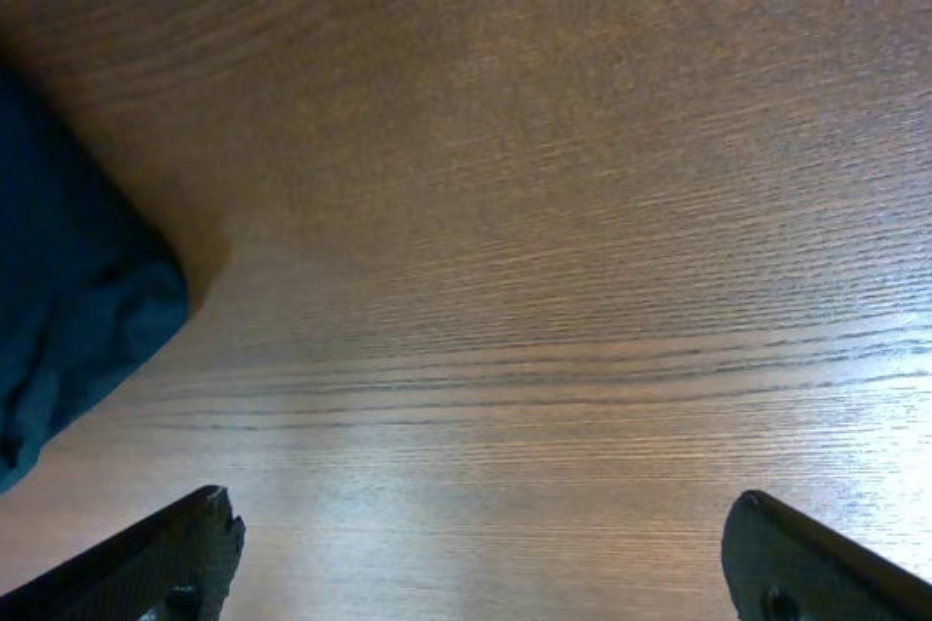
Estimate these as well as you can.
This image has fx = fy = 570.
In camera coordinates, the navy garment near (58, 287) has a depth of 26cm.
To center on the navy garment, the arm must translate left.
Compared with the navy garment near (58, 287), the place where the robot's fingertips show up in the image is lower.
